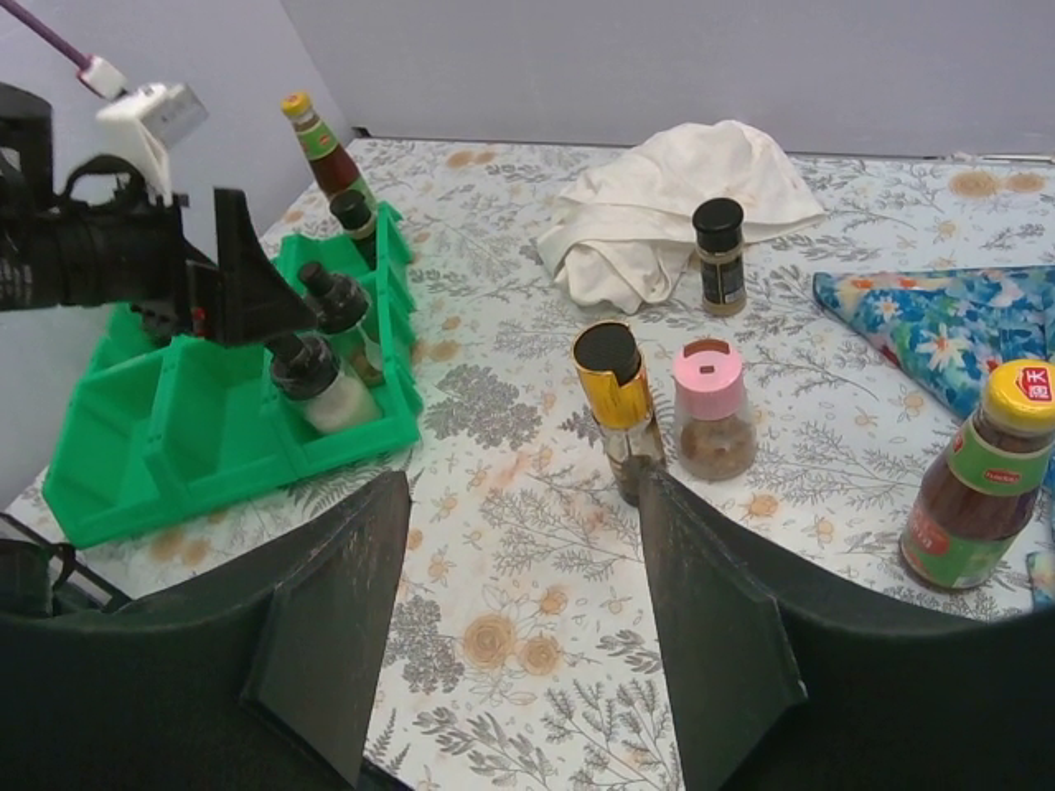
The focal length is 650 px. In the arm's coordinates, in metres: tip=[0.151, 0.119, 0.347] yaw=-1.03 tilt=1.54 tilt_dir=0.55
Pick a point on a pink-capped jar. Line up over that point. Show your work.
Pink-capped jar: pixel (716, 421)
Going straight down, the gripper lands at: (683, 752)
Offset right in the image ≈ 0.057 m
Offset up in the image ≈ 0.193 m
Image right, in the arm's axes = (cos(yaw), sin(yaw)) = (cos(-1.03), sin(-1.03)) = (0.515, -0.857)
Image up, in the arm's axes = (-sin(yaw), cos(yaw)) = (0.857, 0.515)
Move = offset right × image right + offset up × image up = 0.057 × (0.515, -0.857) + 0.193 × (0.857, 0.515) = (0.195, 0.051) m
New position = tip + move = (0.151, 0.119) + (0.195, 0.051) = (0.346, 0.170) m
Length of the move = √(0.195² + 0.051²) = 0.202 m
Lined up already (within 0.02 m)? 0.202 ≥ 0.02, so no
